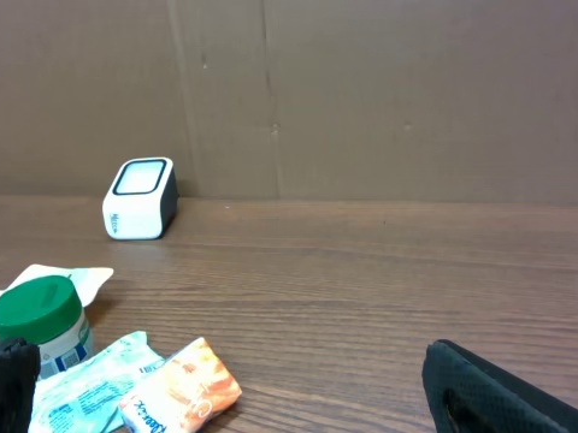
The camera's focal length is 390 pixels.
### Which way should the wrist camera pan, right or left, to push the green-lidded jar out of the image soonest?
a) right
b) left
a)

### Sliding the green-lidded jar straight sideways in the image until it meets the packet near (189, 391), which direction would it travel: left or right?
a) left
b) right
b)

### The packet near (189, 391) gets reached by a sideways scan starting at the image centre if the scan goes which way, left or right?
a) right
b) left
b)

